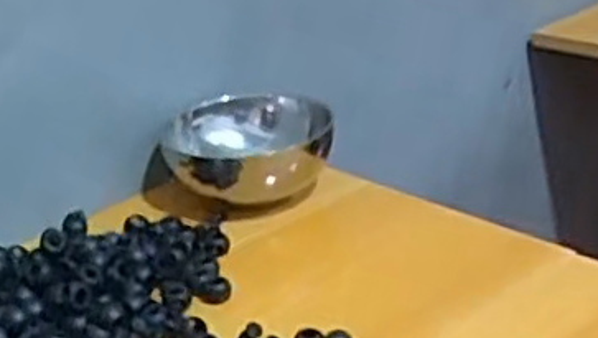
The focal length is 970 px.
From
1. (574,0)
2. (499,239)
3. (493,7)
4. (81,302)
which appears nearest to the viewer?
(81,302)

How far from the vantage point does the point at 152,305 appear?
0.57 m

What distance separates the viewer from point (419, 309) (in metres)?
0.59

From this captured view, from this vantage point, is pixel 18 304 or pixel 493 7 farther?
pixel 493 7

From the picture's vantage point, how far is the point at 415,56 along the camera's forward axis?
48.20 inches

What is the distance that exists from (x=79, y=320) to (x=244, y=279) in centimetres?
10.7

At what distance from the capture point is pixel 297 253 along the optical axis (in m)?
0.63

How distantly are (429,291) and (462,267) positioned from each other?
0.03 metres

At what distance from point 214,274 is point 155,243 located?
0.05 m

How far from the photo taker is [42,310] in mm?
565

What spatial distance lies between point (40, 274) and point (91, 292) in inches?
1.52

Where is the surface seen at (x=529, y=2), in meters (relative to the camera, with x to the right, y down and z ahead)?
(0.293, -0.212, 1.248)

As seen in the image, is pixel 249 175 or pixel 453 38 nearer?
pixel 249 175

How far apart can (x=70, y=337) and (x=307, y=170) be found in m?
0.22

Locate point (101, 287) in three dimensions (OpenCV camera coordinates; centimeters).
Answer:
(-11.8, 7.1, 57.7)

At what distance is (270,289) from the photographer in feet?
1.97

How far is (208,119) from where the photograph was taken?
28.67 inches

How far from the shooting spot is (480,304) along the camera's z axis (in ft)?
1.91

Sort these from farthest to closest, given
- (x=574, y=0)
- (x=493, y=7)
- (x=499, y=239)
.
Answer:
(x=574, y=0) → (x=493, y=7) → (x=499, y=239)

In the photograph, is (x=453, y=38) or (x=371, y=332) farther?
(x=453, y=38)

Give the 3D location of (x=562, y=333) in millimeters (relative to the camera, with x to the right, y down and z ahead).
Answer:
(142, 89, 537)

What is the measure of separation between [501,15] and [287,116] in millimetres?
589

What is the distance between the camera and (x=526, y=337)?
541mm
